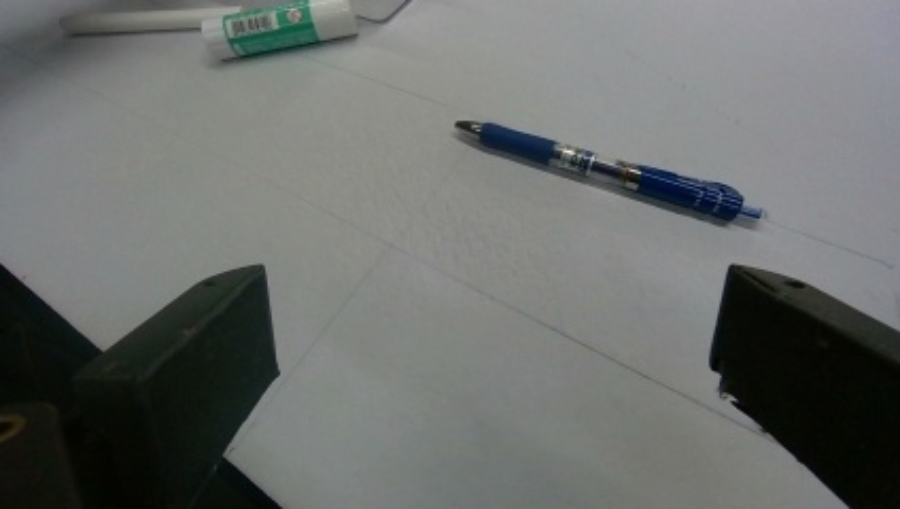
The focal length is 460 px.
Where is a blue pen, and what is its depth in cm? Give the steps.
Pixel: (703, 196)
Edges: (460, 120), (760, 213)
Span in the image = sqrt((760 - 460)^2 + (213 - 120)^2) = 314 px
True span: about 14.9 cm
Depth = focal length * true span / span in the image = 460 * 14.9 / 314 = 21.8 cm
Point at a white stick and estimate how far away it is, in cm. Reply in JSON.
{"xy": [124, 26], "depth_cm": 33.5}
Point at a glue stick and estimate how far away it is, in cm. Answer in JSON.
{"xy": [257, 30], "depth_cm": 29.1}
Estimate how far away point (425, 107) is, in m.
0.267
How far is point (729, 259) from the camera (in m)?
0.199
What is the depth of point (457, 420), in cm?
17.6
